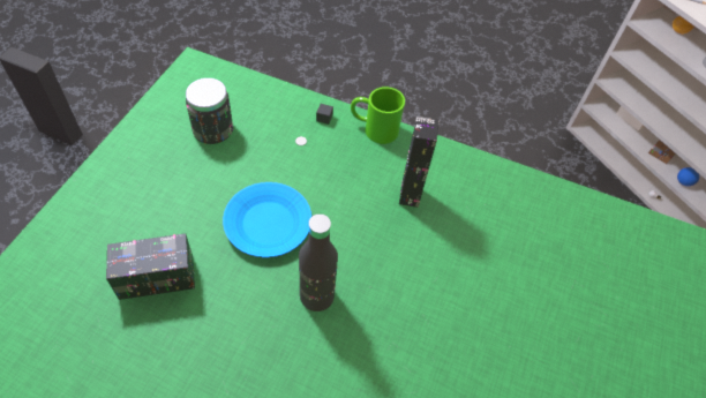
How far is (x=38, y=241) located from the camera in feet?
3.390

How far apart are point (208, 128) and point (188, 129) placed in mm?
87

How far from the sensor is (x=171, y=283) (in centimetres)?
97.0

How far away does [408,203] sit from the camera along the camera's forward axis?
112.6 cm

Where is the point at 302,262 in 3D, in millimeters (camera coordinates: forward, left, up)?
(886, 76, -95)

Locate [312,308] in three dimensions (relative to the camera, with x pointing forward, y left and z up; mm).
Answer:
(989, 69, -184)

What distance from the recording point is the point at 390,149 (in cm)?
121.1

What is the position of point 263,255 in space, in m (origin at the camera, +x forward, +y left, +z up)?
(1.028, 0.157, -0.099)

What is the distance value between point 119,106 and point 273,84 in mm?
1415

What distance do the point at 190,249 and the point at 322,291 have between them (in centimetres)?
25.6

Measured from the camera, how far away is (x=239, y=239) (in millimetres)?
1051

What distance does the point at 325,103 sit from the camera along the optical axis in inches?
50.15

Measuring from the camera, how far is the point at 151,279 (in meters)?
0.948

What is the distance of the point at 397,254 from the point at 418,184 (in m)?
0.132

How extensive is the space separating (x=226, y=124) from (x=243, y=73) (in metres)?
0.201

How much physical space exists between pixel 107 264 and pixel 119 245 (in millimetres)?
39

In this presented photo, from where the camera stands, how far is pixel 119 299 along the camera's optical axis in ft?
3.212

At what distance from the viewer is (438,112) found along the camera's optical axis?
253.3cm
